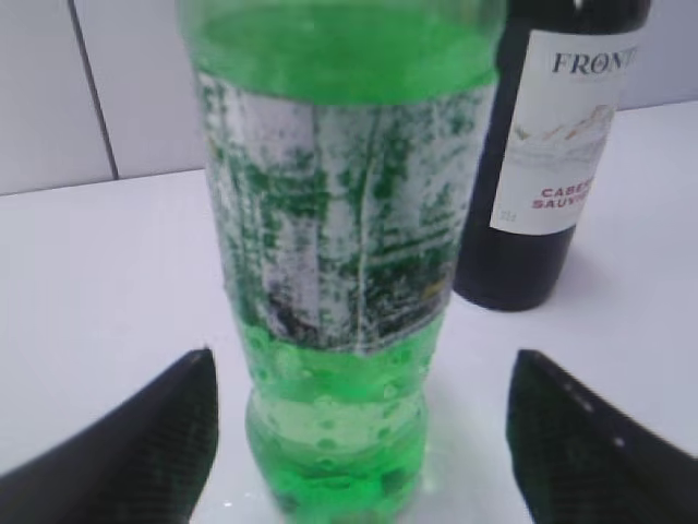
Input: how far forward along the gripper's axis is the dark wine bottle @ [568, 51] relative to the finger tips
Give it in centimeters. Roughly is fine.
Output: 10
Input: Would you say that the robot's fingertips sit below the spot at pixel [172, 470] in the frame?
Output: no
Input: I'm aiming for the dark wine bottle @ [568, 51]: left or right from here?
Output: right
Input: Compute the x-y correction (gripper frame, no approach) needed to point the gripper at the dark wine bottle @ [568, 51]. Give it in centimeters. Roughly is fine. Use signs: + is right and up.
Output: 7, 7
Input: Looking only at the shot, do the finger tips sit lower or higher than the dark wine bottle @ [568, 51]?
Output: lower
